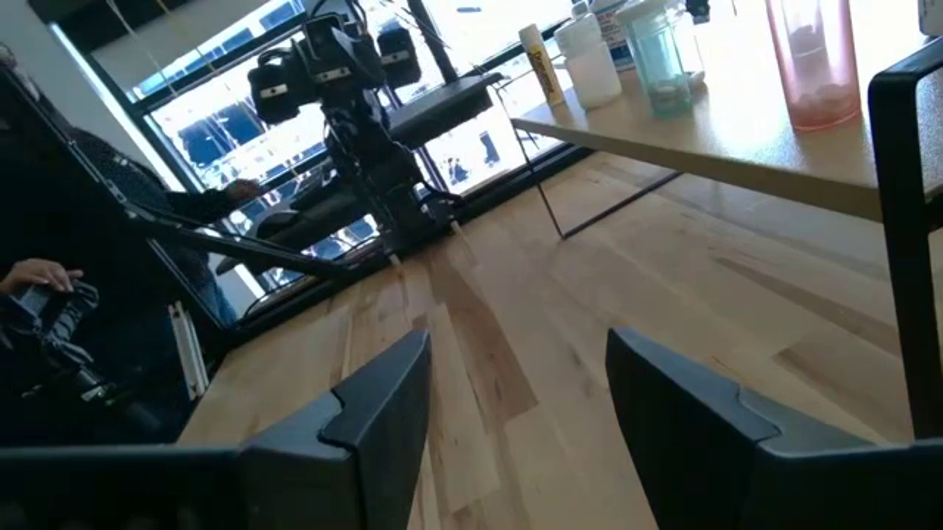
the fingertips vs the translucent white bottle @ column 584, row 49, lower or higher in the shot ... lower
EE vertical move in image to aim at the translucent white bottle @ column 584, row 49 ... up
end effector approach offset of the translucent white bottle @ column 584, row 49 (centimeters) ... 27.6
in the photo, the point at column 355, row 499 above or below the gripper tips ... below
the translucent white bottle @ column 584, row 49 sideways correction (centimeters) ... right 6.2
